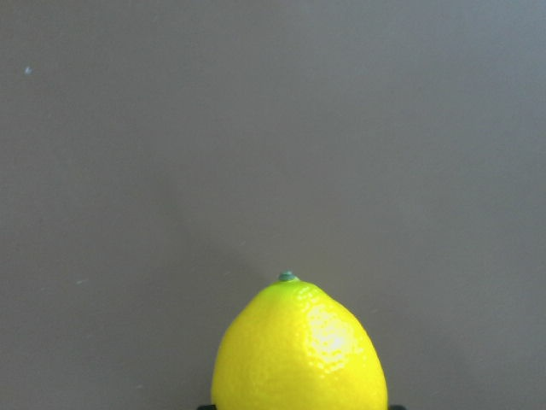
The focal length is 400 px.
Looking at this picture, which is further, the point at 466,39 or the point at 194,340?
the point at 466,39

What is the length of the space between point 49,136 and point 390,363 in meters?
0.213

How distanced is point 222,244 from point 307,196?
0.052 metres

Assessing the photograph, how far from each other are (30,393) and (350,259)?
174 mm

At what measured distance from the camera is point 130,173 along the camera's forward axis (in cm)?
20.4

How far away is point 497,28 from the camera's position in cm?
22.6

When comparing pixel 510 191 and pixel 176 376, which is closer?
pixel 176 376

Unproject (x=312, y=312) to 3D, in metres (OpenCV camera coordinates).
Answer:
(0.015, 0.040, 0.151)

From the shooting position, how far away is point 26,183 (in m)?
0.200

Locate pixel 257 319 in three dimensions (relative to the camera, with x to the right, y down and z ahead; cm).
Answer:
(-0.6, 4.4, 15.4)

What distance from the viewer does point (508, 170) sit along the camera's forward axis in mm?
222

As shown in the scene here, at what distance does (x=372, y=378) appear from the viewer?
14.7cm

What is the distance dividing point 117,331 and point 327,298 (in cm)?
11.0

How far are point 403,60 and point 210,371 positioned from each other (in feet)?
0.644

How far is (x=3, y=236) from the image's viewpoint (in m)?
0.197

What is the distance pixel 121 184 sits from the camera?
204 mm

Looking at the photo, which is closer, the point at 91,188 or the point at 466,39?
the point at 91,188

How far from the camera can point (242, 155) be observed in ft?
0.689

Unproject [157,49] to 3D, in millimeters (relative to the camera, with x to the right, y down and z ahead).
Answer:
(-61, -83, 209)

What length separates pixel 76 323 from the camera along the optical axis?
0.198m

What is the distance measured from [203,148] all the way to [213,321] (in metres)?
0.090
